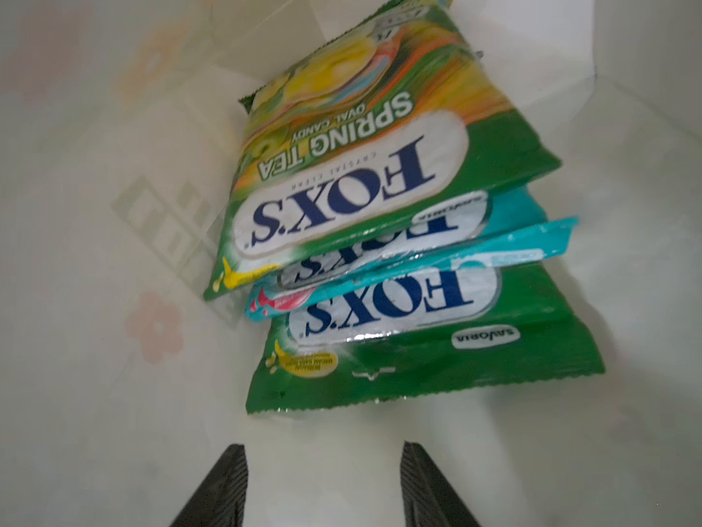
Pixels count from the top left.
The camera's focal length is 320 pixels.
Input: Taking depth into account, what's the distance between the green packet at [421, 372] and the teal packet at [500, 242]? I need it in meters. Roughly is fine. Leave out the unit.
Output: 0.06
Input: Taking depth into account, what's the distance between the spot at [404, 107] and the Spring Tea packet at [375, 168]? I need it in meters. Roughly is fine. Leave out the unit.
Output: 0.03
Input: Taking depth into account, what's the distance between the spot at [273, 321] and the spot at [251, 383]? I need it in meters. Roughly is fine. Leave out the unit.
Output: 0.03
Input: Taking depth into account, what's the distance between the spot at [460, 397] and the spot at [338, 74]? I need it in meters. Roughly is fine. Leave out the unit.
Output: 0.16
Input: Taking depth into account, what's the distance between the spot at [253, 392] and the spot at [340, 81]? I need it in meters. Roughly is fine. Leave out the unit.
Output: 0.15
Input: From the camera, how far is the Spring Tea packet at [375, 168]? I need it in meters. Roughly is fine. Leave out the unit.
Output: 0.13
